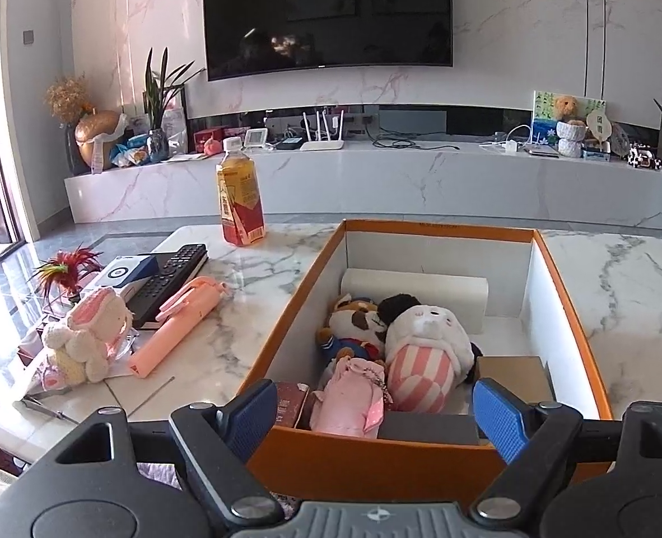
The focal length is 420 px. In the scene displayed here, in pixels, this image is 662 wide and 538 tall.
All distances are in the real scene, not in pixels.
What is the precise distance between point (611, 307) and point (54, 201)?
2827mm

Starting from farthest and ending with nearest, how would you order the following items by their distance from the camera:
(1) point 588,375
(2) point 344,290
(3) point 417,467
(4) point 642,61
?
(4) point 642,61 → (2) point 344,290 → (1) point 588,375 → (3) point 417,467

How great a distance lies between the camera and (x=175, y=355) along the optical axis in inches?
17.43

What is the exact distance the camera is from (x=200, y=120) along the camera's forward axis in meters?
2.137

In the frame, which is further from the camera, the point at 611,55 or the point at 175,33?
the point at 175,33

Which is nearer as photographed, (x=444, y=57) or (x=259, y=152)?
(x=444, y=57)

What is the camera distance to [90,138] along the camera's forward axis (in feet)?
6.508

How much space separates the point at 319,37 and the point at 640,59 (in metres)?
1.615

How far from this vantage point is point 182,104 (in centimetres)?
208.1

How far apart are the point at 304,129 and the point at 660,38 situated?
6.416ft

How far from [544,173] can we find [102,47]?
2545mm

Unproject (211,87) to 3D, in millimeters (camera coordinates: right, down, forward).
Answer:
(-654, -962, 2021)

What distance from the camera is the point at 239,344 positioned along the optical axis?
1.497 ft

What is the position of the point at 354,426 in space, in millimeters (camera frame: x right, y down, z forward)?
(12, 90, 227)

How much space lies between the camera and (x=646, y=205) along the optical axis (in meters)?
1.605

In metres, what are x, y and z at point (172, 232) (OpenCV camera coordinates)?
(-0.792, -0.186, 1.972)

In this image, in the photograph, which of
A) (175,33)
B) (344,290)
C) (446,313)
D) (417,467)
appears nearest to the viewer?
(417,467)

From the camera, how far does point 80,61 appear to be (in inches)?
80.82

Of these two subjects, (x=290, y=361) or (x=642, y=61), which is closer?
(x=290, y=361)

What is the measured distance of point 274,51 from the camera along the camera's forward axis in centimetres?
180.0

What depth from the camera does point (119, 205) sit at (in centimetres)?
217.2

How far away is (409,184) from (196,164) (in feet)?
3.436

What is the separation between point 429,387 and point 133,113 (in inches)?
96.17
